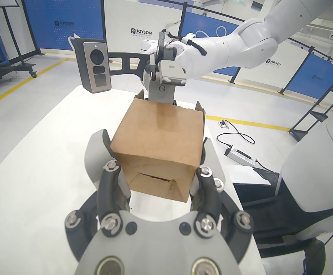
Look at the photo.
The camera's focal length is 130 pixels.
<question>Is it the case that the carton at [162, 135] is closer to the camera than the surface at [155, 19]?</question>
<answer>Yes</answer>
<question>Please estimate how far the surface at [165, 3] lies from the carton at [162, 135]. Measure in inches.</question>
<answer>121.4 in</answer>
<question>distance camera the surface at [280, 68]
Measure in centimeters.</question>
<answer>288.2 cm</answer>
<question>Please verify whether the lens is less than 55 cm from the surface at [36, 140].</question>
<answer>Yes</answer>
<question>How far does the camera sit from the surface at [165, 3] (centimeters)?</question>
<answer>210.4 cm</answer>
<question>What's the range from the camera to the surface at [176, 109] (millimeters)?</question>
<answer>139 mm</answer>
